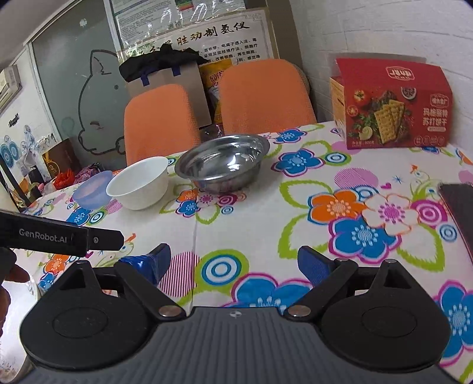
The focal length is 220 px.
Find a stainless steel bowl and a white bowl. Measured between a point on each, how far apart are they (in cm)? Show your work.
Stainless steel bowl: at (224, 164), depth ≈ 35.2 cm
White bowl: at (150, 188), depth ≈ 30.3 cm
Difference across the image ≈ 11.2 cm
Depth difference = 35.2 - 30.3 = 4.9 cm
Distance = sqrt(difference across the image^2 + depth difference^2) = sqrt(11.2^2 + 4.9^2) = 12.2 cm
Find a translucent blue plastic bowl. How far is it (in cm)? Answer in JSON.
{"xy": [91, 195], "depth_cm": 33.7}
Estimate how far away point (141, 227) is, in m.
0.295
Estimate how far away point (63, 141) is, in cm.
130.0
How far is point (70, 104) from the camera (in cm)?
124.6
